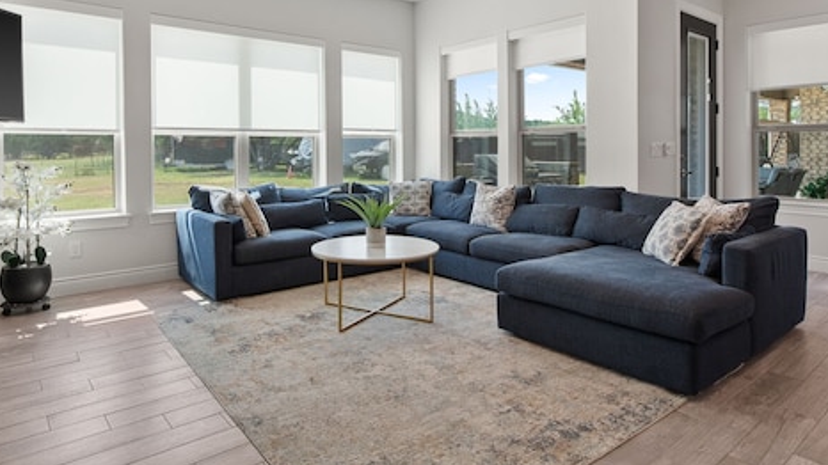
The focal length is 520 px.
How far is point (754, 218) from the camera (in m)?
3.24
